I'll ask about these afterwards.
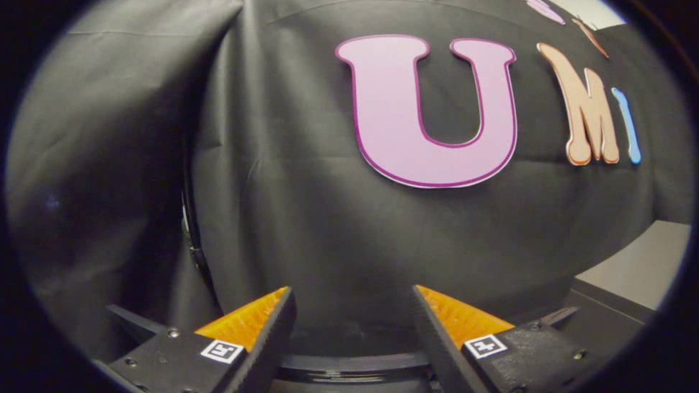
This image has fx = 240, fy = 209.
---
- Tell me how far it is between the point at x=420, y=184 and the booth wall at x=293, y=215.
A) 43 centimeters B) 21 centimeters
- B
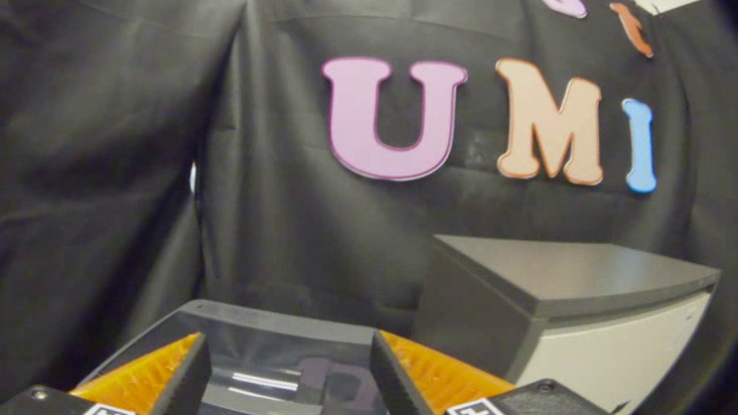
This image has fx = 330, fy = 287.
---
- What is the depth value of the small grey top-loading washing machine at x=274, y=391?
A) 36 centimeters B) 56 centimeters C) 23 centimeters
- A
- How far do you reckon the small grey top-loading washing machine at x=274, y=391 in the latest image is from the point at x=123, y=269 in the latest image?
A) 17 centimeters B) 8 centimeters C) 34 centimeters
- C
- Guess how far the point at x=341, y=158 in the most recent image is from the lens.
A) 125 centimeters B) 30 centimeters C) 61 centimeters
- C
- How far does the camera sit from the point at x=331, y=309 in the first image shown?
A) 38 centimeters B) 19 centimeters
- A
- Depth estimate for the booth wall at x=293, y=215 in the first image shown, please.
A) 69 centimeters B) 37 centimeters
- B
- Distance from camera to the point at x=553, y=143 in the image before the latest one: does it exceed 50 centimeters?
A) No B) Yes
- A
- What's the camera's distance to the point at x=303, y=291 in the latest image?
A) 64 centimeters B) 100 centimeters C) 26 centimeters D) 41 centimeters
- A
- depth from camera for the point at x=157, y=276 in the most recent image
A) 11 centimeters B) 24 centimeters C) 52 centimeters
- C
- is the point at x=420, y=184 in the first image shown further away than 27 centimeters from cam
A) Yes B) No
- A
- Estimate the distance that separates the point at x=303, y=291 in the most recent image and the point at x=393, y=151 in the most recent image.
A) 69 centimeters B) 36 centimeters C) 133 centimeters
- B
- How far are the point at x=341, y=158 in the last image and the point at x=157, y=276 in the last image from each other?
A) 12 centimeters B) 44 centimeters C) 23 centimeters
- B
